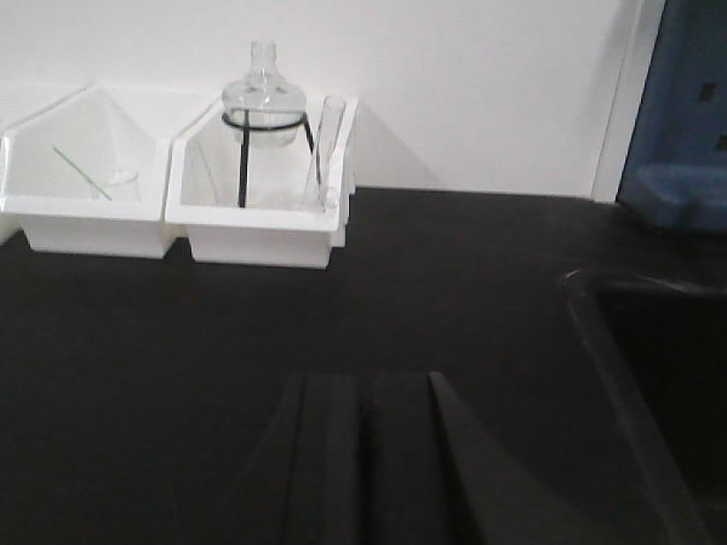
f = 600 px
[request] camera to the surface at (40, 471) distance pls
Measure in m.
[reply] 0.364
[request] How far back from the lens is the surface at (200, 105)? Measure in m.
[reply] 0.703
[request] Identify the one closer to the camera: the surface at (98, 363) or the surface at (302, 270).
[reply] surface at (98, 363)
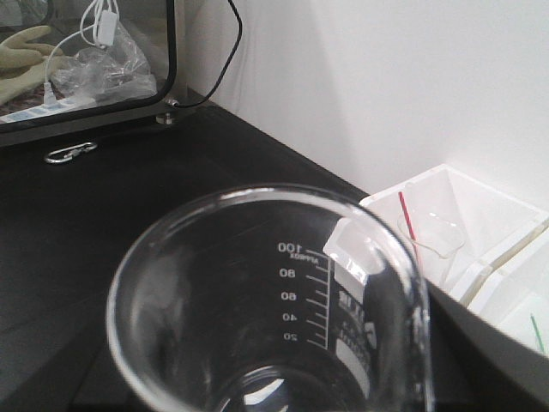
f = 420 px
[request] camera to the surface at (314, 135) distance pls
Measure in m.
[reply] 0.851
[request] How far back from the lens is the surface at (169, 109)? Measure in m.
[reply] 0.925
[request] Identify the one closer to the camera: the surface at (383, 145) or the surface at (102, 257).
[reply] surface at (102, 257)
